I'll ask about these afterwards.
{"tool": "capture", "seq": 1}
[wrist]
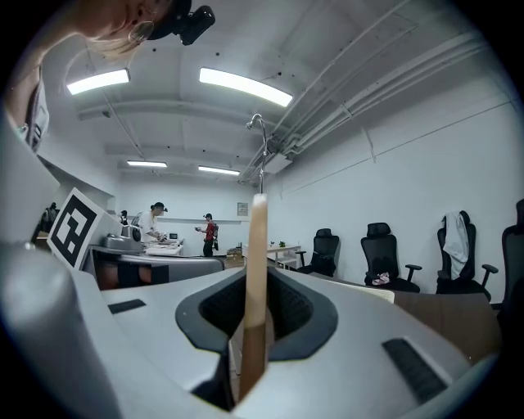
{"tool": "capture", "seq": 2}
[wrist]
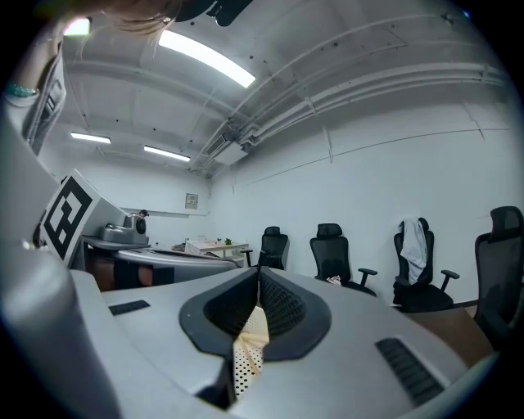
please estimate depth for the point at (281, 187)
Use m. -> 2.31
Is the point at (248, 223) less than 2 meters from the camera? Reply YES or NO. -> NO
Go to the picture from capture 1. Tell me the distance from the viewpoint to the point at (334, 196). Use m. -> 2.15
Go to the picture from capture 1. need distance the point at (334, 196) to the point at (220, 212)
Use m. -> 3.92
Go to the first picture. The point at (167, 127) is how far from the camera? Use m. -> 2.23
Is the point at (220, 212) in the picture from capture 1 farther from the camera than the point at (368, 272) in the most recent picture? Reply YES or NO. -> YES
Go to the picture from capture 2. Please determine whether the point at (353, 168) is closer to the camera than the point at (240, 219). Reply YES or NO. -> YES
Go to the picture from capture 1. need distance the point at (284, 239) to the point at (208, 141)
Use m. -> 3.45
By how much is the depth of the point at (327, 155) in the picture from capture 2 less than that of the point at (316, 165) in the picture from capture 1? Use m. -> 0.88
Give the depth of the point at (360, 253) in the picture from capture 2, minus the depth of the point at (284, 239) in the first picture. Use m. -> -2.22
